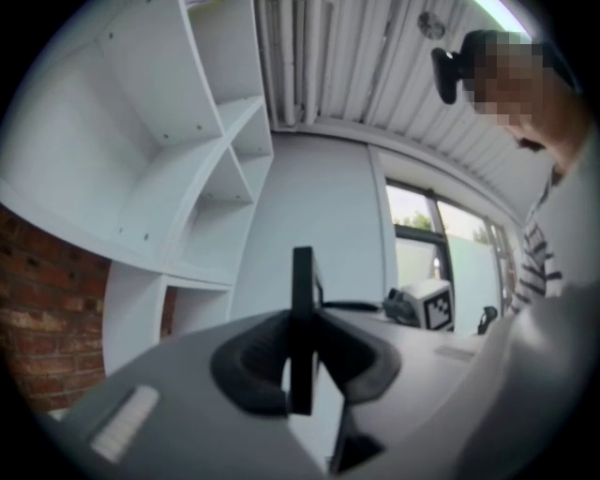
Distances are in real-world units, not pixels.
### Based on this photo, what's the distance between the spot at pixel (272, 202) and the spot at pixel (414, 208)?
68.8 in

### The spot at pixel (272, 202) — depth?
37.8 in

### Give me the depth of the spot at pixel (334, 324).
3.1 in

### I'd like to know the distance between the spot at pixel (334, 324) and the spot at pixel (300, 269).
1.7 in

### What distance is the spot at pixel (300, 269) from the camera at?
3.9 in

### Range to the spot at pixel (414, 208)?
59.8 in

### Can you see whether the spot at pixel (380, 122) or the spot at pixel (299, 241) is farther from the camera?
The spot at pixel (380, 122)

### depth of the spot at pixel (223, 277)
14.8 in

